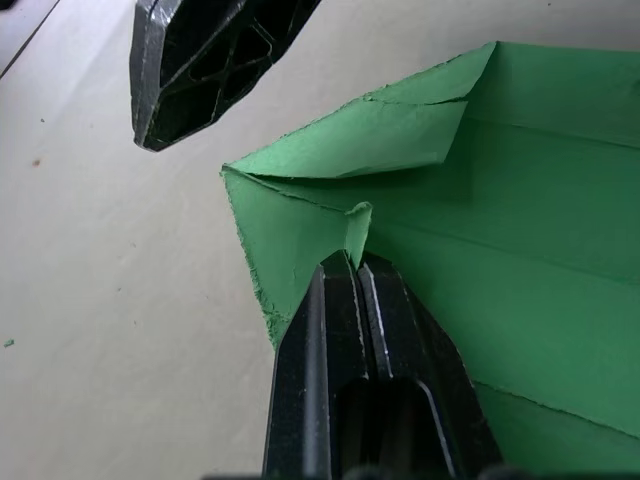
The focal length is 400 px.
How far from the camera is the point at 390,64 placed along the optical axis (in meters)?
0.136

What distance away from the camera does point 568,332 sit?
0.082 m

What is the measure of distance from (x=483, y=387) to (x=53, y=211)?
0.152m

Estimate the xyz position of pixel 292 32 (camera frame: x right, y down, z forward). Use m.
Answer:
(-0.007, -0.049, 0.094)

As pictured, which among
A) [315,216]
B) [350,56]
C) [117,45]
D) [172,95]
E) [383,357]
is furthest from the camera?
[117,45]

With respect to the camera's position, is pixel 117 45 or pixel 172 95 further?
pixel 117 45

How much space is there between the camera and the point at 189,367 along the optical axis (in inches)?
4.08

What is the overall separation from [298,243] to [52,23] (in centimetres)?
21.3

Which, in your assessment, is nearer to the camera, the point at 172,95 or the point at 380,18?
the point at 172,95

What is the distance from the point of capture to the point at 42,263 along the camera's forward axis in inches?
5.25

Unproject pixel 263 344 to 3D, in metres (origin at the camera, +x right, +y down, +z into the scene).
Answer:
(-0.015, 0.027, 0.102)

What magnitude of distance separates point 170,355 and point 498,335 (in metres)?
0.083

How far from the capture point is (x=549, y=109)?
0.110 m

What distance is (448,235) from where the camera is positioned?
0.099m

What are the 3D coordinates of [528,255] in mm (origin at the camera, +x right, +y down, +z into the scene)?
(49, 4, 92)

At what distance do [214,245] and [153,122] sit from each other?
41 mm

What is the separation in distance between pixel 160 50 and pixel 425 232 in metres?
0.074

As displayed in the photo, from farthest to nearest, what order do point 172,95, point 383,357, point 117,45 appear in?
point 117,45 > point 172,95 > point 383,357

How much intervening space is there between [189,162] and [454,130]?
8.7 centimetres

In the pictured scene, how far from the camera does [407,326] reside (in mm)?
65

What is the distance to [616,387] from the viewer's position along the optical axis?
75 millimetres

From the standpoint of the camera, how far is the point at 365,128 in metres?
0.122
